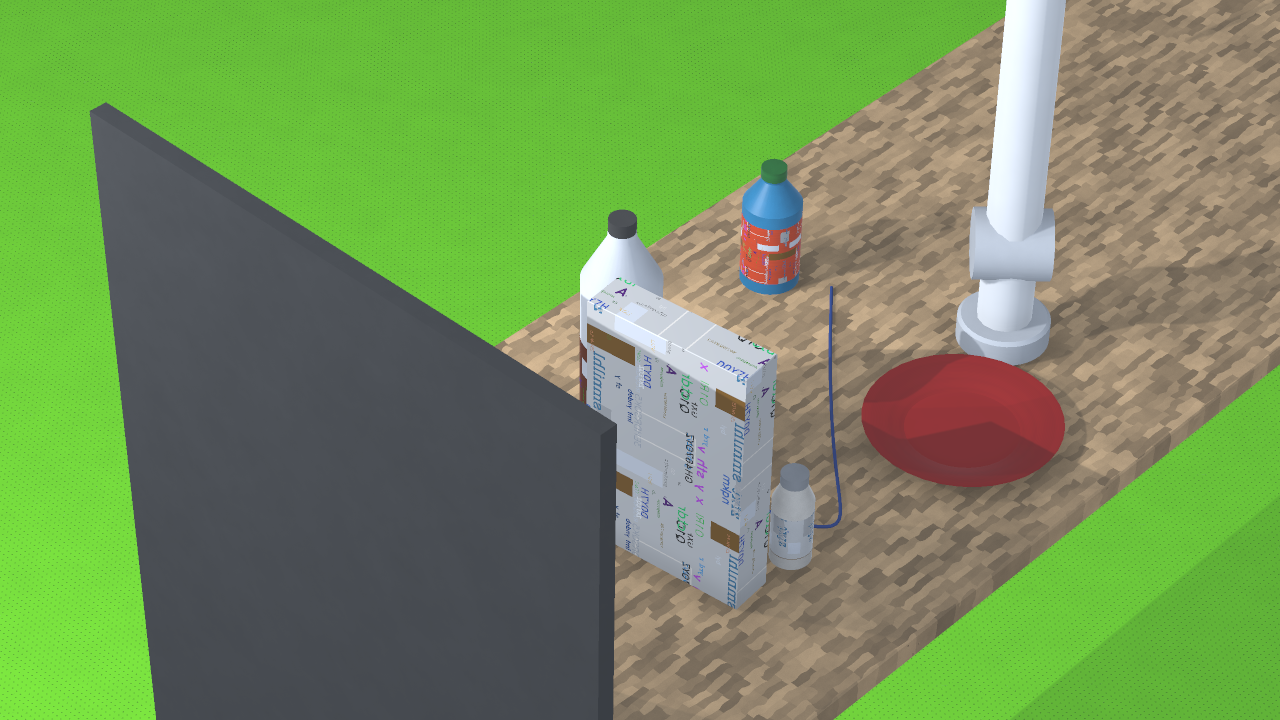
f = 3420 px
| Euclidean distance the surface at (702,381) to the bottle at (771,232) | 0.53 meters. |
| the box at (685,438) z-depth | 3.46 meters. |
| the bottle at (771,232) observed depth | 3.89 meters. |
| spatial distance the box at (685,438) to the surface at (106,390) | 1.94 meters. |
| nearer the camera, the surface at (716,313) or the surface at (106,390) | The surface at (716,313). |
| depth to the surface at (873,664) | 3.49 meters. |
